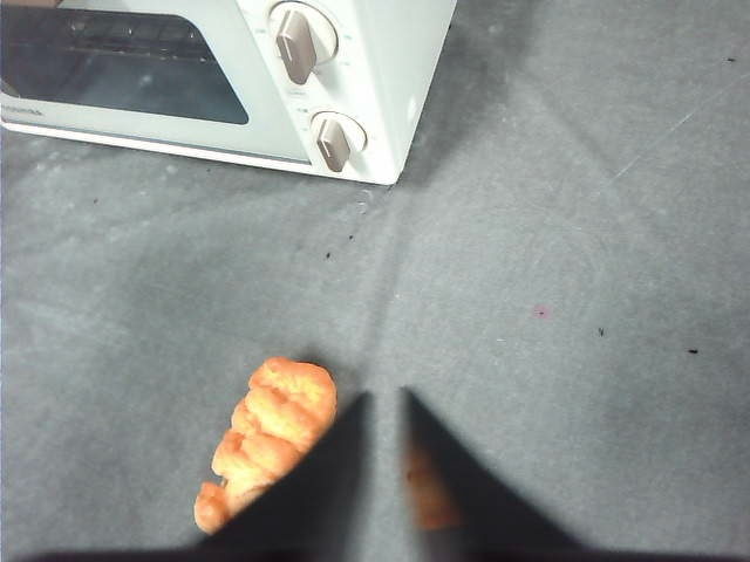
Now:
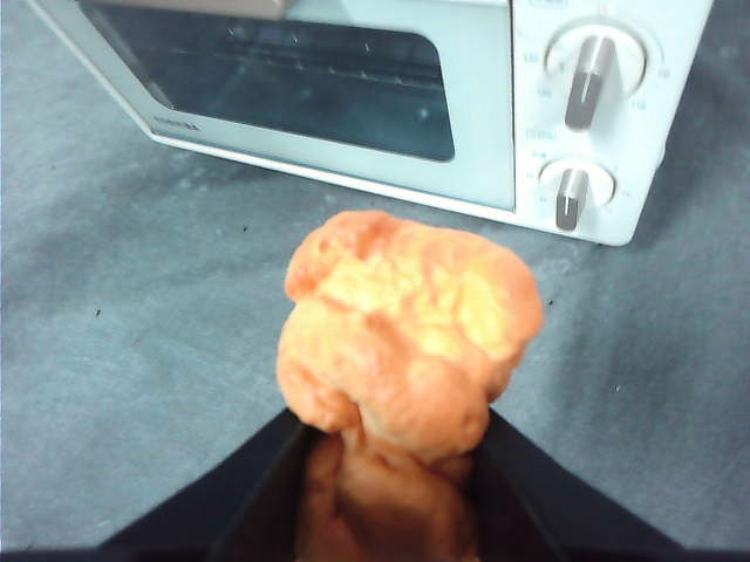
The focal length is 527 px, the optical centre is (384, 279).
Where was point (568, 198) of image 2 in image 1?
[324, 142]
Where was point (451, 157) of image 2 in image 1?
[247, 120]
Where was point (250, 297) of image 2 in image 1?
[100, 259]
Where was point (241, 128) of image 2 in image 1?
[81, 109]
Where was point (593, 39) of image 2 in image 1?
[288, 12]
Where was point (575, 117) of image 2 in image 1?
[293, 73]
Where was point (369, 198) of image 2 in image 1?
[205, 165]
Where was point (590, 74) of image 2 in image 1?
[284, 37]
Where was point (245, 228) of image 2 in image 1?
[95, 201]
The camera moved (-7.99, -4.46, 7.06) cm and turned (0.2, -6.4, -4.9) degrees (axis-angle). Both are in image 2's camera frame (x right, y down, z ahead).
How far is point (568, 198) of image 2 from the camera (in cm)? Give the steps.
Match in image 1: (324, 142)
Lens distortion: small
Corrected for the turn = (324, 142) rotated by (-0.2, 6.4, 4.9) degrees = (395, 143)
Shift in x = 395 - 568 = -173 px
Pixels from centre = 395 - 384 = 11 px
Depth = (focal length · move right - pixels from centre · move ahead) / shift = (527 · (-7.99) - 11 · 7.06) / (-173) = (-4210.73 - 77.66) / (-173) = -4288.39 / (-173) = 24.8 cm
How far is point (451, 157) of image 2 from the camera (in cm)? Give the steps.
Match in image 1: (247, 120)
Lens distortion: small
Corrected for the turn = (247, 120) rotated by (-0.2, 6.4, 4.9) degrees = (322, 117)
Shift in x = 322 - 451 = -129 px
Pixels from centre = 322 - 384 = -62 px
Depth = (focal length · move right - pixels from centre · move ahead) / shift = (527 · (-7.99) - (-62) · 7.06) / (-129) = (-4210.73 - (-437.72)) / (-129) = -3773.01 / (-129) = 29.2 cm
